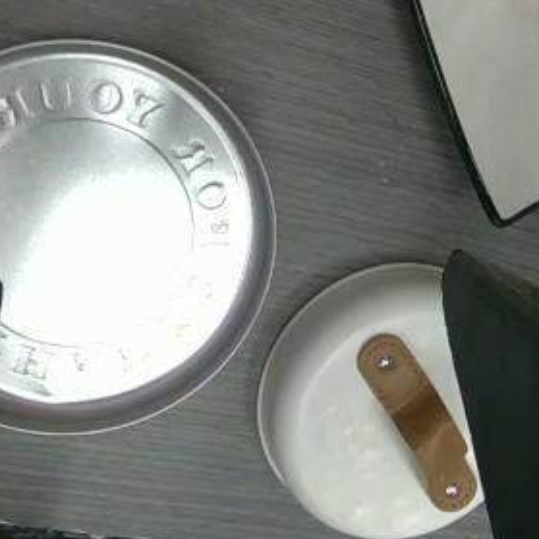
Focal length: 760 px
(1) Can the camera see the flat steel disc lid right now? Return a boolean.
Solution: True
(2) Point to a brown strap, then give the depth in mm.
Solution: 385,398, 273 mm
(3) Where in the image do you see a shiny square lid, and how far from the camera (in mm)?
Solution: Shiny square lid not visible.
